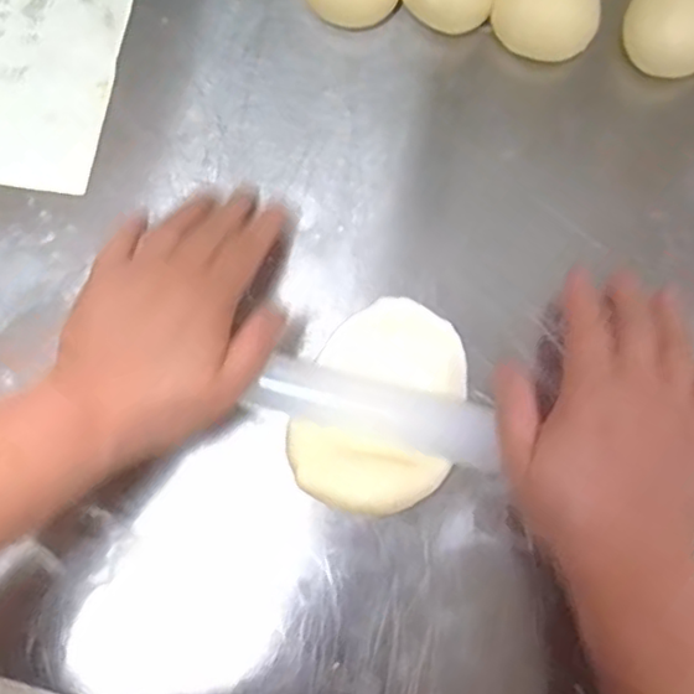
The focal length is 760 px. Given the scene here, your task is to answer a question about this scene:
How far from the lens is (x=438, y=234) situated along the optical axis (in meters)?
0.443

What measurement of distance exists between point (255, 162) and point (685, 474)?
0.289 m

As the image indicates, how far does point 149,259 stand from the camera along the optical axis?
38.7 centimetres

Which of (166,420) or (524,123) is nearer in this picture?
(166,420)

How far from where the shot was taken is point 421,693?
373mm

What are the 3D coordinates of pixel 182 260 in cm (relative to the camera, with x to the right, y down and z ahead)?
(-8.4, -4.4, 38.8)

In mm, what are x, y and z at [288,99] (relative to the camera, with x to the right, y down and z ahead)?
(-36, -150, 459)

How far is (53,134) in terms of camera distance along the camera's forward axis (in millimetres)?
452

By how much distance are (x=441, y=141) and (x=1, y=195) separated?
261 millimetres

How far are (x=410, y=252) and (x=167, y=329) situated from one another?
152mm

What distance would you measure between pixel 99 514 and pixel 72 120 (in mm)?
234

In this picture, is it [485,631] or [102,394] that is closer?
[102,394]

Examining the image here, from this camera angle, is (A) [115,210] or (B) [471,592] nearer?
(B) [471,592]

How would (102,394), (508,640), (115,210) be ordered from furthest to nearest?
1. (115,210)
2. (508,640)
3. (102,394)

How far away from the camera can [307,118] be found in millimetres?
456

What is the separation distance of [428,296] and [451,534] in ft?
0.434

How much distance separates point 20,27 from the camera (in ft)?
1.558

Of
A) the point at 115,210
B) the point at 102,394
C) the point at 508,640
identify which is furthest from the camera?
the point at 115,210

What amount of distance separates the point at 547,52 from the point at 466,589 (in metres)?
0.321

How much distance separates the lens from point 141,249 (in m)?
0.391

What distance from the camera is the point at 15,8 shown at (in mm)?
478

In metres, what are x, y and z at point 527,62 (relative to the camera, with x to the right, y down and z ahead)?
(0.112, -0.176, 0.468)

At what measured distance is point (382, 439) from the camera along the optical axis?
1.299 feet
